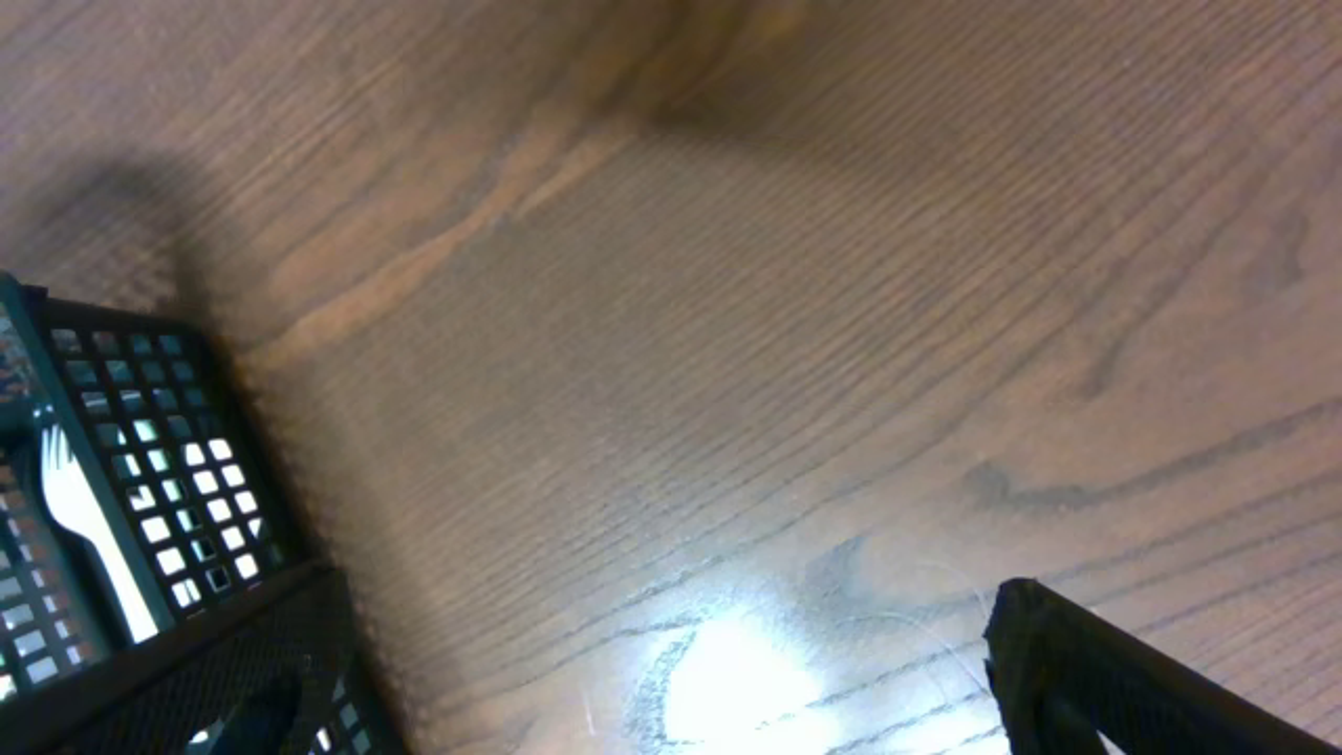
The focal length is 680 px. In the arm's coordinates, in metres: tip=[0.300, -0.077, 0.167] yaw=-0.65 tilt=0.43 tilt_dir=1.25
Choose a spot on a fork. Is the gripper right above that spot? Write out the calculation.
Fork: at (72, 504)
Where the gripper would land: (731, 451)
Offset right in the image ~ -0.298 m
Offset up in the image ~ -0.031 m
Image right, in the arm's axes = (cos(yaw), sin(yaw)) = (cos(-0.65), sin(-0.65)) = (0.796, -0.605)
Image up, in the arm's axes = (-sin(yaw), cos(yaw)) = (0.605, 0.796)
Move = offset right * image right + offset up * image up = -0.298 * (0.796, -0.605) + (-0.031) * (0.605, 0.796) = (-0.256, 0.156) m
Goal = tip + move = (0.300, -0.077) + (-0.256, 0.156) = (0.044, 0.079) m
Length of the move = sqrt((-0.256)**2 + 0.156**2) = 0.300 m
Lined up (within 0.02 m)? 0.300 >= 0.02, so no
